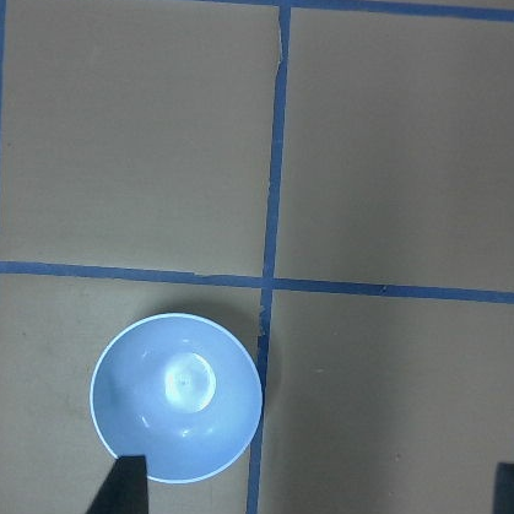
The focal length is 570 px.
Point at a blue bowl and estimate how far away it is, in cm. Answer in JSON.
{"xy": [176, 390], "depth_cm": 50.5}
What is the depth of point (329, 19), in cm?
48.1
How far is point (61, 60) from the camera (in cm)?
48.7
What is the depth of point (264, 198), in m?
0.494
